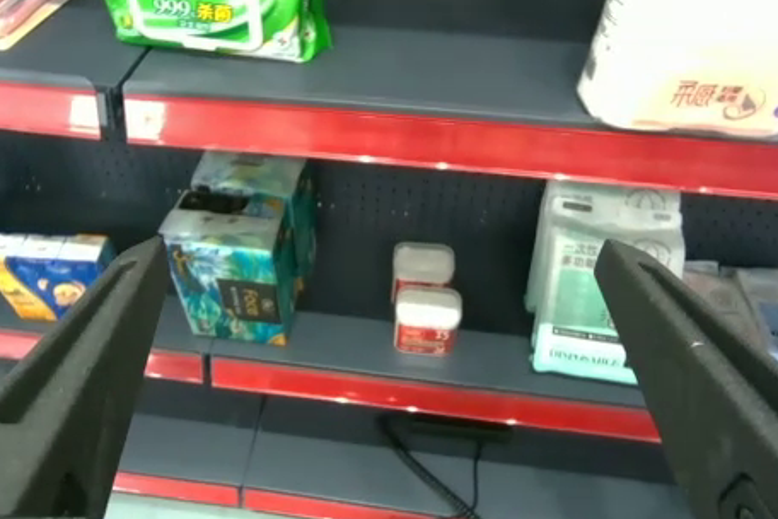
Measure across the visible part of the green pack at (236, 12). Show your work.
Actual size ~ 17.9 cm
Opposite edges: (111, 12), (323, 12)
Size in the image = 323 - 111 = 212 px
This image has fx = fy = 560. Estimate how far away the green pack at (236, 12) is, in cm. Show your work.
Depth = focal length * actual size / size in the image = 560 * 17.9 / 212 = 47.3 cm
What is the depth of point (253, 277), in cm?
64.5
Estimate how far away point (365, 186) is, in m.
0.850
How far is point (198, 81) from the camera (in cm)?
45.3
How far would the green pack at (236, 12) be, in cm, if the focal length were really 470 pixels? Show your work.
Depth = focal length * actual size / size in the image = 470 * 17.9 / 212 = 39.7 cm
